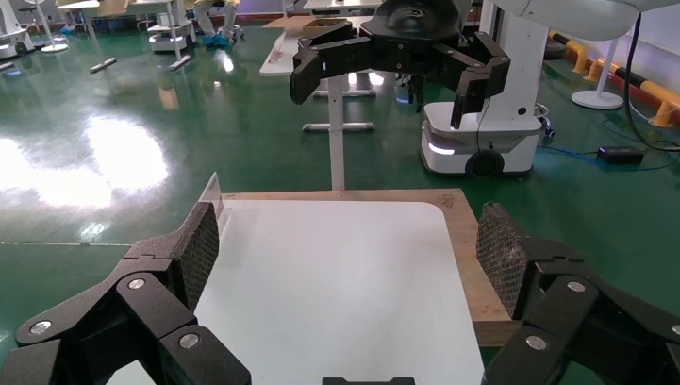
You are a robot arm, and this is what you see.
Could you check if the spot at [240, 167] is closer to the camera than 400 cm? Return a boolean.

true

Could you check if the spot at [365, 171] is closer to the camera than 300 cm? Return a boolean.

true

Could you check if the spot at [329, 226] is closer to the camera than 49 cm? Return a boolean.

false

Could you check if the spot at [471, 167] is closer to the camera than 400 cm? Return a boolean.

true

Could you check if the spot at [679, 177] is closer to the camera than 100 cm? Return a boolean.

false

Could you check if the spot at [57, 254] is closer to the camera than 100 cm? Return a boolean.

false

